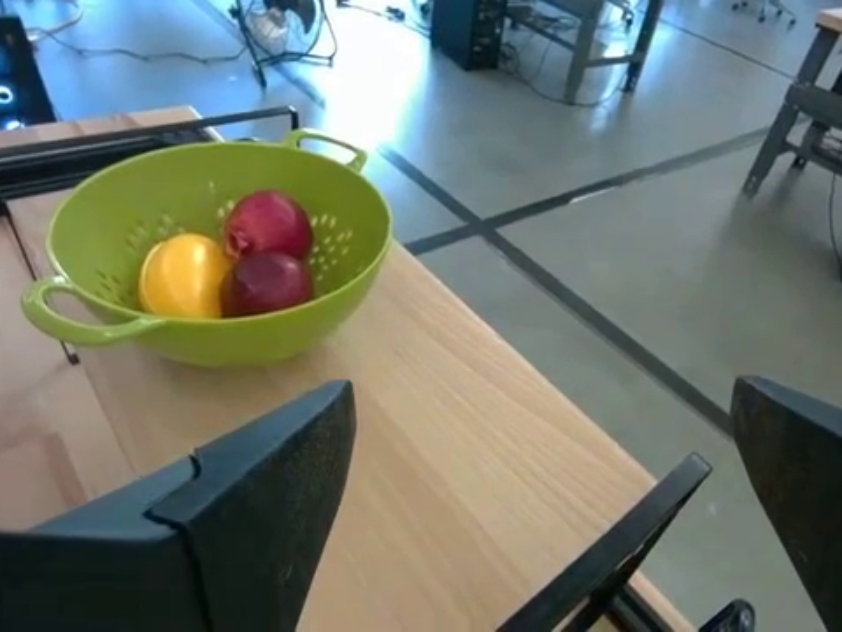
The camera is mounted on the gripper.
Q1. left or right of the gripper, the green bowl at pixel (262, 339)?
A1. left

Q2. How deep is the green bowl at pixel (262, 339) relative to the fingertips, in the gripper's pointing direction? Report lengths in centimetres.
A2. 12.6

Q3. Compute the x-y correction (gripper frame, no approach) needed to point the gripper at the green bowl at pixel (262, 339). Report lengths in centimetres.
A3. left: 11.3, then down: 3.9

